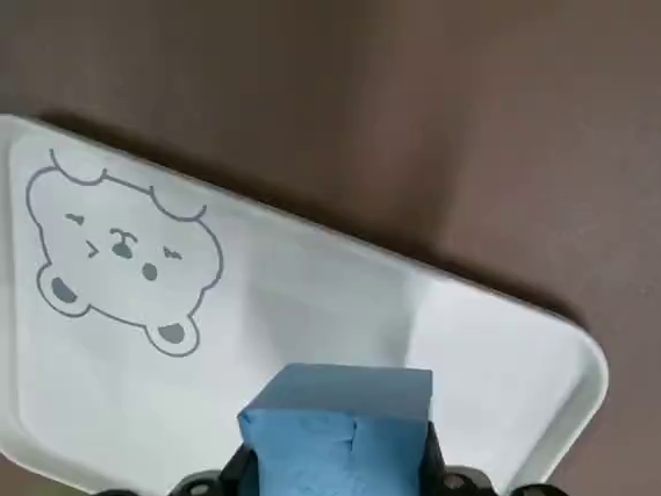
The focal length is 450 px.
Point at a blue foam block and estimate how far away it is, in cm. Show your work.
Position in the image: (337, 432)
Edge pixels: (259, 461), (419, 461)
Apparent span = 419 - 259 = 160 px
Real span ≈ 4.7 cm
Depth = focal length × real span / apparent span = 450 × 4.7 / 160 = 13.2 cm
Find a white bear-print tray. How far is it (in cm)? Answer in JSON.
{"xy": [158, 293], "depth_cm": 22.7}
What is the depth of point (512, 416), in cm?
22.0
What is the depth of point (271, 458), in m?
0.131
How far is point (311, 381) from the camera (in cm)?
15.2
